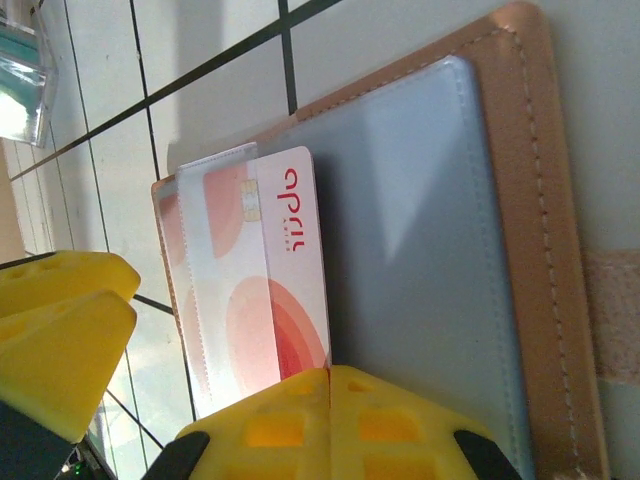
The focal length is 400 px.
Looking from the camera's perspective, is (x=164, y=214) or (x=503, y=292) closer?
(x=503, y=292)

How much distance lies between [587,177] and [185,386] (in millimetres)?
198

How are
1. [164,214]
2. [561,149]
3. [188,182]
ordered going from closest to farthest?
[561,149]
[188,182]
[164,214]

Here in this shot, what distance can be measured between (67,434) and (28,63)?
0.27 m

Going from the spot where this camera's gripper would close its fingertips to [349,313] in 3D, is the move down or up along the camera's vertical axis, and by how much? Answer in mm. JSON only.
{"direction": "up", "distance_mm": 18}

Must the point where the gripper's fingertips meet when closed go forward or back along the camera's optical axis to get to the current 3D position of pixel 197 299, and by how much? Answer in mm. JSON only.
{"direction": "forward", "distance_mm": 46}

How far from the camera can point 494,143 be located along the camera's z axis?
6.7cm

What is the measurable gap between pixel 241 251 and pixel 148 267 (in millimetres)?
123

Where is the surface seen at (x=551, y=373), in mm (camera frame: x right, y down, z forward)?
(40, 22, 67)

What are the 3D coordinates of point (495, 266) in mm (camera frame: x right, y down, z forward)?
(31, 4, 70)

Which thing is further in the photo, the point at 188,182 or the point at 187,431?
the point at 188,182

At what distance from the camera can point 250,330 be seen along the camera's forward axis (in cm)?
11.3

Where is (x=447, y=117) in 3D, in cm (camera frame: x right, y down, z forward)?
(2.3, -2.3, 7.1)

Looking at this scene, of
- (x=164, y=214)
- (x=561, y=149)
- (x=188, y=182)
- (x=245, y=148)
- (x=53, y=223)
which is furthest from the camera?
(x=53, y=223)

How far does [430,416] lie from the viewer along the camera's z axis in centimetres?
6.7

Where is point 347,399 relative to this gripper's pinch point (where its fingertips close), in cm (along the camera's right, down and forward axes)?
(0.3, -0.5, -1.9)

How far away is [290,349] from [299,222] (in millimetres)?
33

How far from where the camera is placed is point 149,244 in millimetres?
205

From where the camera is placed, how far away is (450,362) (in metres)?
0.08

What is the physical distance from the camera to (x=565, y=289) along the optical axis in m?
0.06

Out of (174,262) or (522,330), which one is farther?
(174,262)

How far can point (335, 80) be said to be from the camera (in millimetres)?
97

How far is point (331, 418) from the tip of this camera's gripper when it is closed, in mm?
27

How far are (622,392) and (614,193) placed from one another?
0.03 metres

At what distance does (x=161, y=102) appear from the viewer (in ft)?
0.55

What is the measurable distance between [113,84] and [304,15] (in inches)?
5.86

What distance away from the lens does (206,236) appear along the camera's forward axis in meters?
0.13
